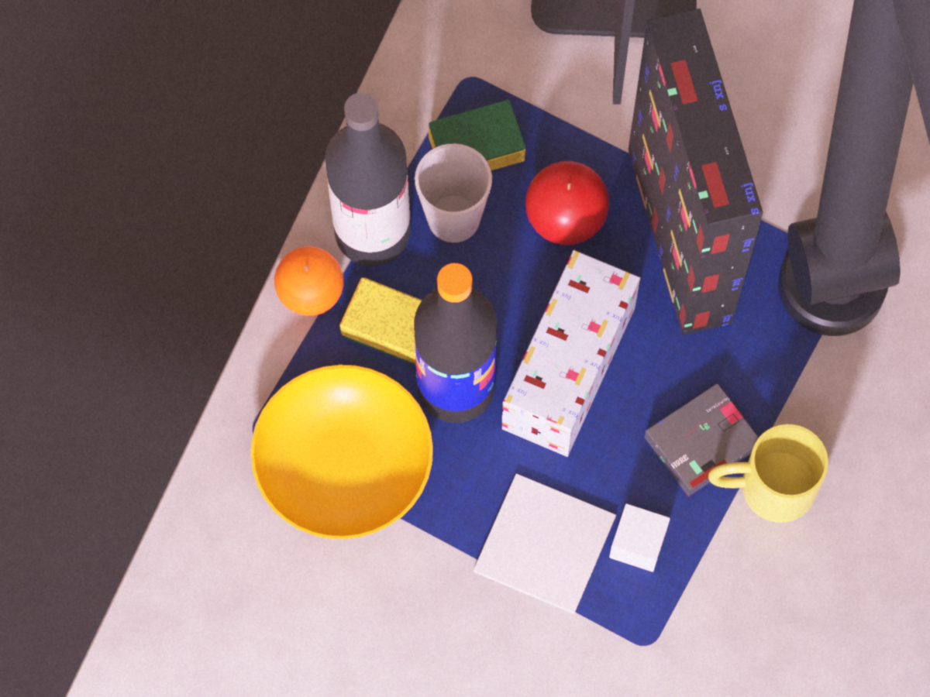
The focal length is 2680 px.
What's the range from the camera to the bottle located at (x=455, y=348)?
2.42 meters
What depth does the camera see the cup located at (x=453, y=190) at?
2.68 meters
Depth reading at the bowl located at (x=341, y=452)?
2.60 meters
nearer the camera? the point at (x=807, y=486) or the point at (x=253, y=281)
the point at (x=807, y=486)
Could you estimate how much farther the point at (x=206, y=381) is from the camera than the point at (x=823, y=319)?
0.78 meters
Let me know the depth of the box located at (x=693, y=172).
2.38 meters
Estimate the distance from the camera to the point at (x=681, y=76).
2.41 meters
Estimate depth: the point at (x=635, y=121).
2.62 meters
